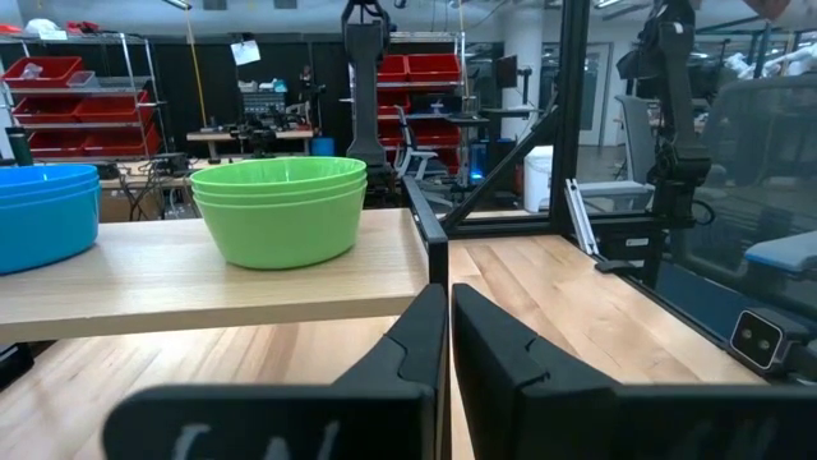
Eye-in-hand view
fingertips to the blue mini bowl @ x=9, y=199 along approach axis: 5.9 inches
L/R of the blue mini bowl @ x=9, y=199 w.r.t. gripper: left
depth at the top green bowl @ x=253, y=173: 13.2 inches
